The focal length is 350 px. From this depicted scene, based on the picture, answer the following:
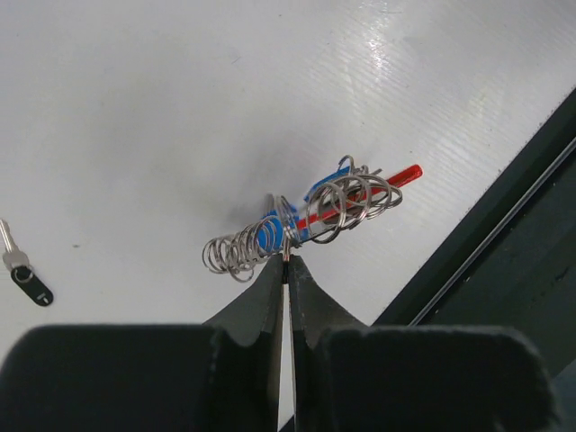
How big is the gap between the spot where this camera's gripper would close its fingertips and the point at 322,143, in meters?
0.16

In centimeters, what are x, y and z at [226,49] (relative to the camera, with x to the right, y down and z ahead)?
(-5.0, -13.4, 27.4)

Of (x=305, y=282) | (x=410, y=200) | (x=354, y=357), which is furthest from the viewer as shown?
(x=410, y=200)

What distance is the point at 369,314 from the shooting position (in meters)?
0.33

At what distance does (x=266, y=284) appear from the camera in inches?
4.23

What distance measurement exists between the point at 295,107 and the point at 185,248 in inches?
6.22

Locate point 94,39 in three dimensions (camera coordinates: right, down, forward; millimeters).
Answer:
(-156, -145, 278)

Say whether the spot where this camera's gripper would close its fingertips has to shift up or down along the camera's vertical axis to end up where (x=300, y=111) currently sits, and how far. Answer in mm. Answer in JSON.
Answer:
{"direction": "up", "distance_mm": 105}

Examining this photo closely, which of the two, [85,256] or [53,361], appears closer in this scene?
[53,361]

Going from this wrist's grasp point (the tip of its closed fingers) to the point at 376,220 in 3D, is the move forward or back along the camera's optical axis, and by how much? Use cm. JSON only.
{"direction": "forward", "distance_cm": 15.3}

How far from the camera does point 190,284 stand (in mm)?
332

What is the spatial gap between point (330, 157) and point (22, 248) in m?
0.30

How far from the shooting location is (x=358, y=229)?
12.05 inches

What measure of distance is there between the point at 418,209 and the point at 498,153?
2.94 inches

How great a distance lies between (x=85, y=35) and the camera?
10.95 inches

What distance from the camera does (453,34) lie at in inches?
10.21

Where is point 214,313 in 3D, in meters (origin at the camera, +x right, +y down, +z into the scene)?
(-0.072, 0.088, 0.339)

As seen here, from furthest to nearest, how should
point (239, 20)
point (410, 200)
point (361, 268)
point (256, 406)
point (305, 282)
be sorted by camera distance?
1. point (361, 268)
2. point (410, 200)
3. point (239, 20)
4. point (305, 282)
5. point (256, 406)

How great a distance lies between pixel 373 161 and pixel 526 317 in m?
0.20

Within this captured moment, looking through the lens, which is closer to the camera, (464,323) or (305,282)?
(305,282)

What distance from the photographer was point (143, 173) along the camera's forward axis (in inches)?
12.02

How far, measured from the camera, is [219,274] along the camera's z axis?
327mm

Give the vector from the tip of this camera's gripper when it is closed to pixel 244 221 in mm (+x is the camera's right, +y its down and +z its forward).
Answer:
(-39, -17, 162)

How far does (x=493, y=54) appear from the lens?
26.1 cm

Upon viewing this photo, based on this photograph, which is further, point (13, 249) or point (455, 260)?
point (13, 249)

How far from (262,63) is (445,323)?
27.6 centimetres

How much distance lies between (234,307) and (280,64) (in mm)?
233
